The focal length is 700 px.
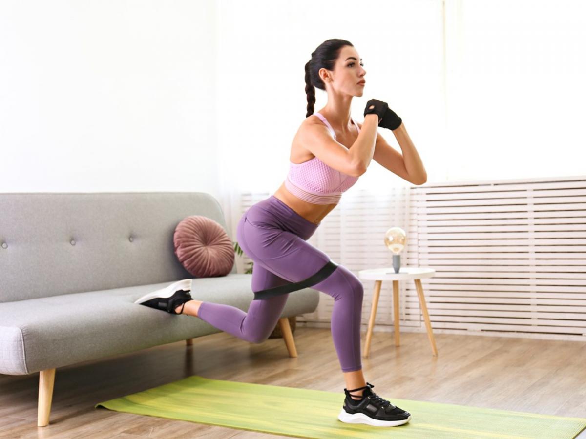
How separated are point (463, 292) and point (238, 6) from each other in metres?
2.43

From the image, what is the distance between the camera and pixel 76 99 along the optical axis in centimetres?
385

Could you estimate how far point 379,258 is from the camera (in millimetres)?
4320

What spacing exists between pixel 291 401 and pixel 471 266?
184 cm

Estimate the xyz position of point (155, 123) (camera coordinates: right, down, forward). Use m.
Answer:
(-0.86, -0.60, 4.39)

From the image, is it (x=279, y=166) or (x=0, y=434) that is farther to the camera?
(x=279, y=166)

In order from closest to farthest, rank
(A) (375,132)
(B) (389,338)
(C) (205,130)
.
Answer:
(A) (375,132) → (B) (389,338) → (C) (205,130)

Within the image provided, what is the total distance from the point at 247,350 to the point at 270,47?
2041mm

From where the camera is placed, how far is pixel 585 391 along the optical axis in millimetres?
2680

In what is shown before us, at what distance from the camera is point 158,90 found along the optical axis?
4430 millimetres

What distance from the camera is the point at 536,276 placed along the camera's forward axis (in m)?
3.92

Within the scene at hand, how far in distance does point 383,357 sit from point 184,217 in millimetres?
1314

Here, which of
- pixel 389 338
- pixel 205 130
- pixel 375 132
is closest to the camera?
pixel 375 132

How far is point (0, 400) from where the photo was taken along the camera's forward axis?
2.87 meters

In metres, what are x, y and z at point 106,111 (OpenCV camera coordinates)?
(-1.08, -0.63, 4.04)

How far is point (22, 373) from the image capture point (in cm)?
230

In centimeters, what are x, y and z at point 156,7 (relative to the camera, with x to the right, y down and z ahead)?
(-87, -135, 443)

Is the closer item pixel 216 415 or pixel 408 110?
pixel 216 415

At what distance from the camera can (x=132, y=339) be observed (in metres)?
2.66

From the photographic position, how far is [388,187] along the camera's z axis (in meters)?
4.25

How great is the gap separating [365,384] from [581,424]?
69 cm

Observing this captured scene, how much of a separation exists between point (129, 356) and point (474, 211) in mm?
2122

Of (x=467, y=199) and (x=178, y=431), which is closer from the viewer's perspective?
(x=178, y=431)
